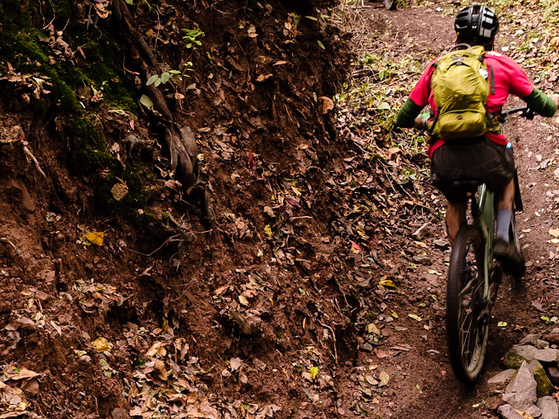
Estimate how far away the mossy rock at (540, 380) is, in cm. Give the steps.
Edge pixels: (534, 359), (543, 396)
Physical span ≈ 30.4 cm
Span in the image = √((543 − 534)² + (396 − 359)²) = 38 px
Focal length ≈ 740 px
Depth = focal length × physical span / span in the image = 740 × 30.4 / 38 = 592.0 cm
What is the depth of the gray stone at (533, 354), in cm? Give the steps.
Edge pixels: (513, 350), (558, 357)
Physical span ≈ 39.3 cm
Span in the image = √((558 − 513)² + (357 − 350)²) = 46 px
Depth = focal length × physical span / span in the image = 740 × 39.3 / 46 = 632.2 cm
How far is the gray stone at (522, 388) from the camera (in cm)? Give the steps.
Edge pixels: (529, 364), (504, 401)
Physical span ≈ 34.8 cm
Span in the image = √((529 − 504)² + (401 − 364)²) = 45 px
Depth = focal length × physical span / span in the image = 740 × 34.8 / 45 = 572.3 cm
